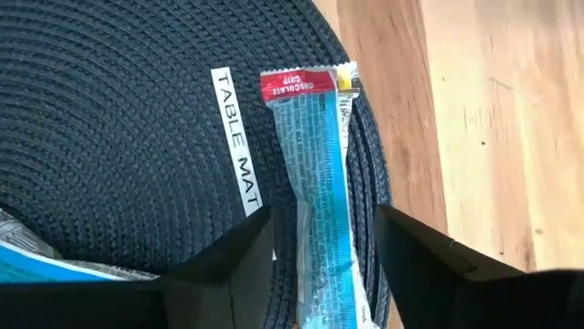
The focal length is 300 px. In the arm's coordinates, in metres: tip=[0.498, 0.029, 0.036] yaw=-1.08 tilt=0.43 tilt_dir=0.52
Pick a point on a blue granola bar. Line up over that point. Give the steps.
Blue granola bar: pixel (318, 183)
Where the gripper would land: (323, 213)
Offset right in the image ~ -0.001 m
Offset up in the image ~ 0.012 m
Image right, in the arm's axes = (cos(yaw), sin(yaw)) = (cos(-1.08), sin(-1.08)) = (0.471, -0.882)
Image up, in the arm's axes = (-sin(yaw), cos(yaw)) = (0.882, 0.471)
Move = offset right * image right + offset up * image up = -0.001 * (0.471, -0.882) + 0.012 * (0.882, 0.471) = (0.010, 0.007) m
Target = tip + move = (0.498, 0.029) + (0.010, 0.007) = (0.508, 0.036) m
Length of the move = sqrt(0.010**2 + 0.007**2) = 0.012 m
Lined up already (within 0.02 m)? 0.012 < 0.02, so yes
